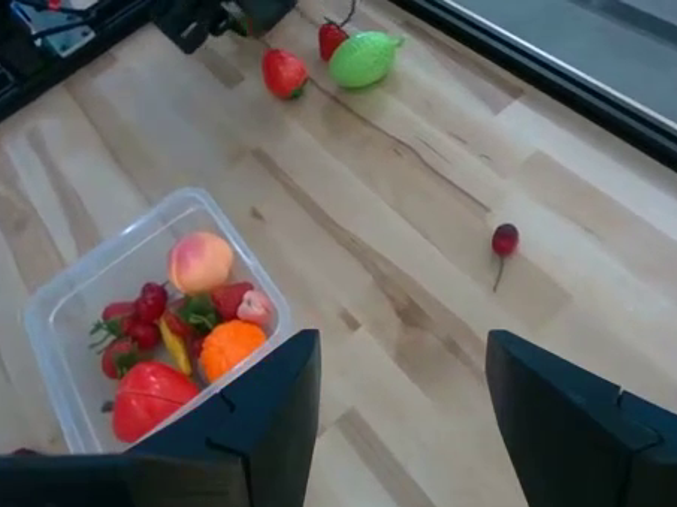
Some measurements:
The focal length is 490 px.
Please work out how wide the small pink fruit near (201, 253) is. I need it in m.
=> Looks like 0.049 meters.
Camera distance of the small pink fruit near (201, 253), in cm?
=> Maybe 39.1 centimeters.
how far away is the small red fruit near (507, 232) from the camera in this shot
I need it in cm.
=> Roughly 37.9 centimeters from the viewpoint.
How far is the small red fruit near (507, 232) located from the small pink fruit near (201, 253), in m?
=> Estimated: 0.243 meters.
